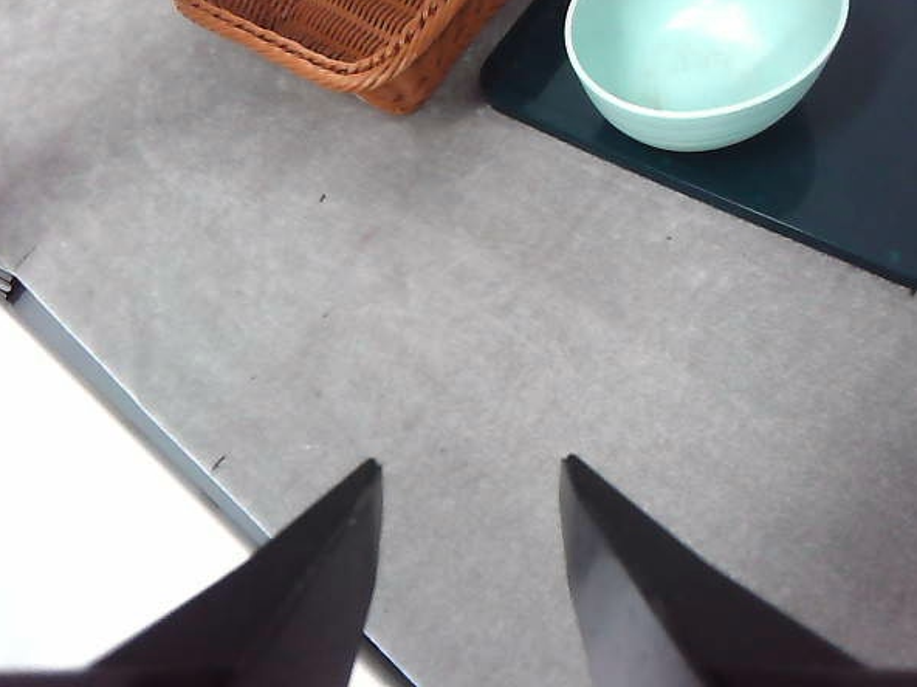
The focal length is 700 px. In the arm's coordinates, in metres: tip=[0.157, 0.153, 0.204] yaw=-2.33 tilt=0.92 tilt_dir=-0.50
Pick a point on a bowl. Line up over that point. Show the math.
Bowl: at (708, 36)
Where the gripper would land: (616, 603)
Offset right in the image ≈ 0.076 m
Offset up in the image ≈ 0.270 m
Image right, in the arm's axes = (cos(yaw), sin(yaw)) = (cos(-2.33), sin(-2.33)) = (-0.688, -0.725)
Image up, in the arm's axes = (-sin(yaw), cos(yaw)) = (0.725, -0.688)
Move = offset right · image right + offset up · image up = 0.076 · (-0.688, -0.725) + 0.270 · (0.725, -0.688) = (0.143, -0.241) m
New position = tip + move = (0.157, 0.153) + (0.143, -0.241) = (0.300, -0.088) m
Length of the move = √(0.143² + (-0.241)²) = 0.280 m
Lined up to begin with (within 0.02 m)? 0.280 ≥ 0.02, so no
